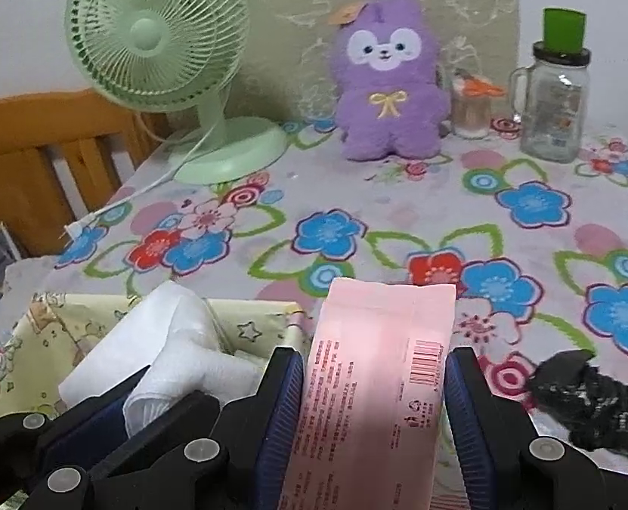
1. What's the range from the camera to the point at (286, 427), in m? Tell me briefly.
From the viewpoint of this photo, the point at (286, 427) is 0.102 metres away.
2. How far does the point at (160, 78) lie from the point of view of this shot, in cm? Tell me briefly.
From where the picture was taken, the point at (160, 78) is about 46.1 centimetres away.
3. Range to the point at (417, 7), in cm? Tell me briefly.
Along the camera's viewing axis, the point at (417, 7) is 54.3 centimetres out.
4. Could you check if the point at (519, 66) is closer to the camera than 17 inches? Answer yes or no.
No.
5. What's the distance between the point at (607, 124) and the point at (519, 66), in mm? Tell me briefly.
The point at (519, 66) lies at a distance from the point at (607, 124) of about 166 millimetres.
